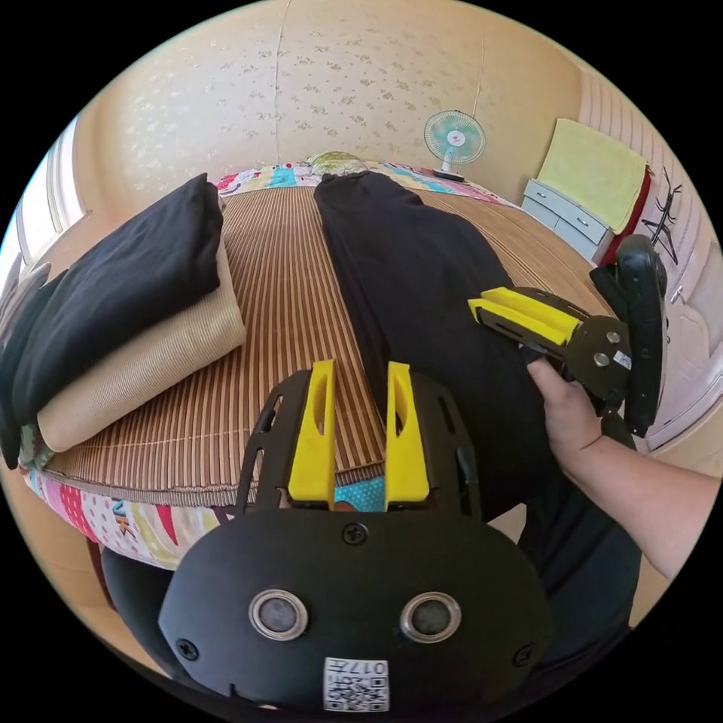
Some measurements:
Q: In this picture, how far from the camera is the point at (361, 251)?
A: approximately 0.326 m
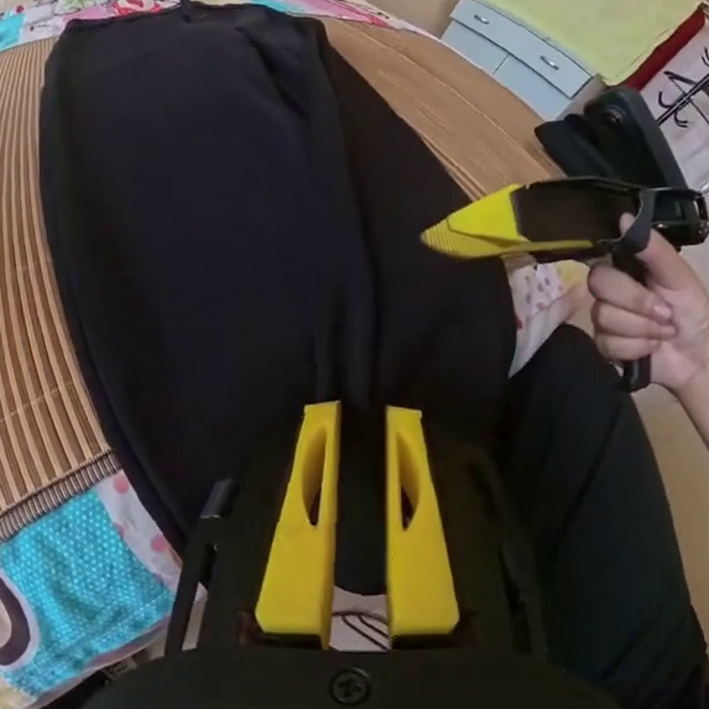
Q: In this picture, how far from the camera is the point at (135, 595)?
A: approximately 0.156 m
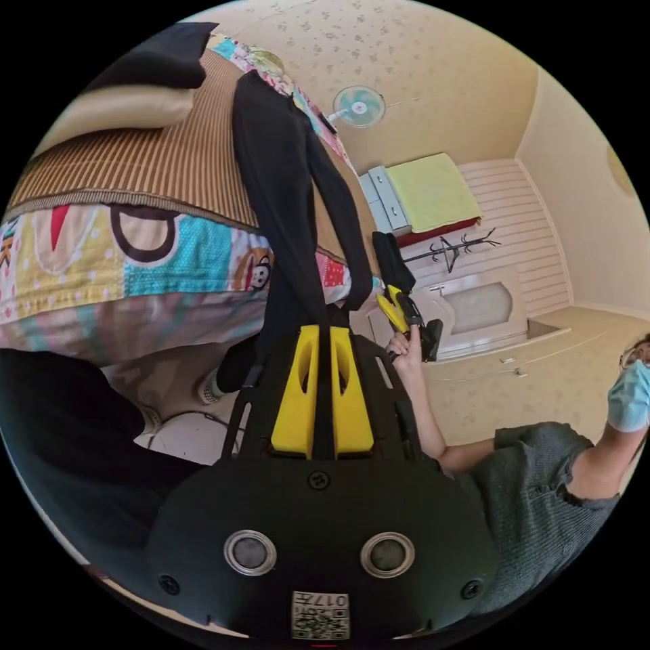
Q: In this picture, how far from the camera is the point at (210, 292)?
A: approximately 0.244 m
